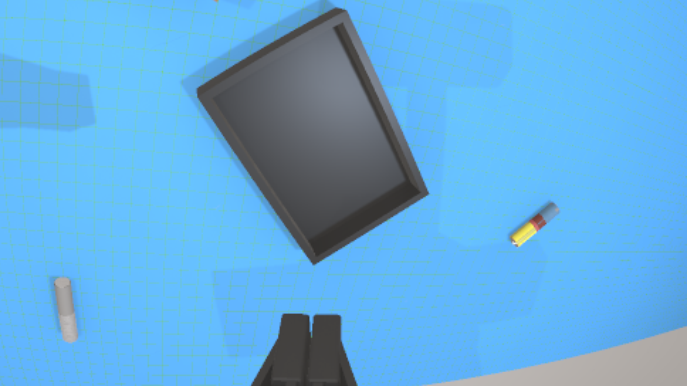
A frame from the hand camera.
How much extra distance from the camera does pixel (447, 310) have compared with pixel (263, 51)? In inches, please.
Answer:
My estimate is 5.5 in.
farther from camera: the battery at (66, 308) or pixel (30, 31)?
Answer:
The battery at (66, 308) is further away.
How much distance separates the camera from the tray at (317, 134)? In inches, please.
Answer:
Looks like 9.7 in.
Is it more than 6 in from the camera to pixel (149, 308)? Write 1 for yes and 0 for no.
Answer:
1
